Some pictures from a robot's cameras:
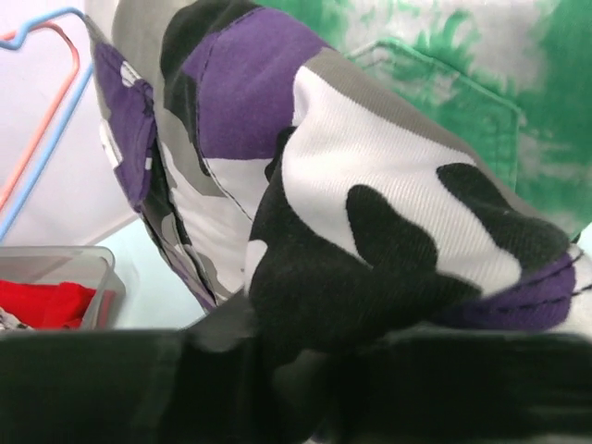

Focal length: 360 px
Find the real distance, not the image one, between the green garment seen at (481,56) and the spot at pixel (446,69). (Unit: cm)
About 1.6 centimeters
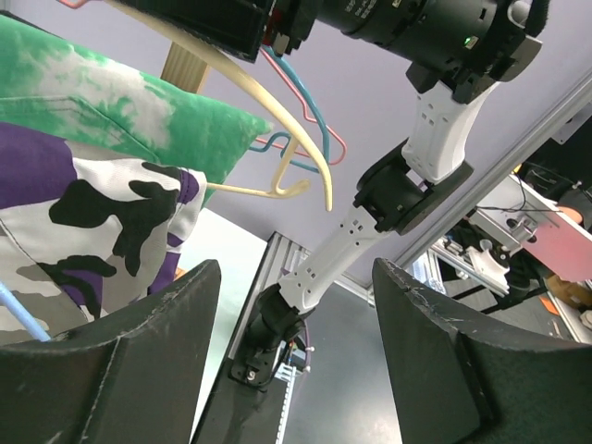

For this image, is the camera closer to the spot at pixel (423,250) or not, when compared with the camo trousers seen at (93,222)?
No
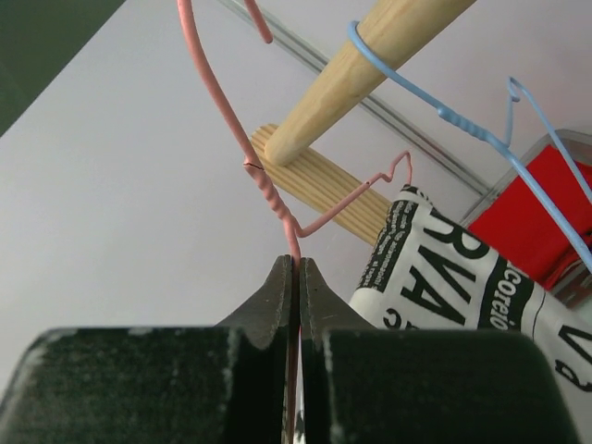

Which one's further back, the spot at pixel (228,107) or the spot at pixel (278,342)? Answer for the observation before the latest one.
The spot at pixel (278,342)
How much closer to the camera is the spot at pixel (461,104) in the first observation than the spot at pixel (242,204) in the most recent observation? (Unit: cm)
55.1 centimeters
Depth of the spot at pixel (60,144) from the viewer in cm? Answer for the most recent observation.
About 65.5 centimeters
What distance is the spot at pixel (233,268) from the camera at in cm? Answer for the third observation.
About 70.6 centimeters
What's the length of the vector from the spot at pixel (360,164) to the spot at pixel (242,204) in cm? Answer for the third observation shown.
About 29.9 centimeters
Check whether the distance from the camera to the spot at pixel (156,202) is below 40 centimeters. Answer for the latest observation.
No
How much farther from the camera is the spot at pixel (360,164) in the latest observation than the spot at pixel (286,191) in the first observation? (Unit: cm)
76.3 centimeters
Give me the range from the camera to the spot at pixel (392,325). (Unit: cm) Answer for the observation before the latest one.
About 12.2 centimeters
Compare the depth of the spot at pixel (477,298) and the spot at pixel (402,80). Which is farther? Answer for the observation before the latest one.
The spot at pixel (477,298)
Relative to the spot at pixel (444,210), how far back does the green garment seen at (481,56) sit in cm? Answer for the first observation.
About 8.9 centimeters
